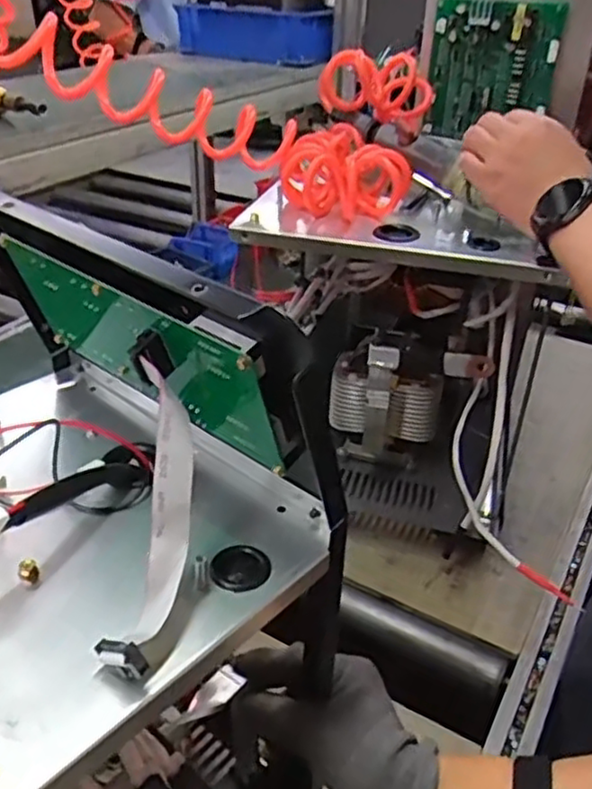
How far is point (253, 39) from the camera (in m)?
1.212
